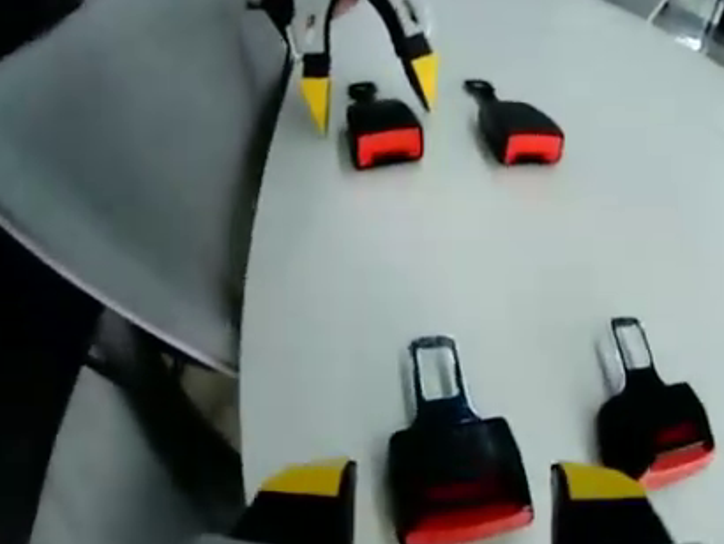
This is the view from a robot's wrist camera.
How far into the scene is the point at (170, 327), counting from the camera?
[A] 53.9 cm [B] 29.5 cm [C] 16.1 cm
C
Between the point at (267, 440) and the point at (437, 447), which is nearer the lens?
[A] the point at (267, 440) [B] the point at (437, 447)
B
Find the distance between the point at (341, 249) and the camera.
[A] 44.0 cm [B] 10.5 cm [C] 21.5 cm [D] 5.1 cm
C
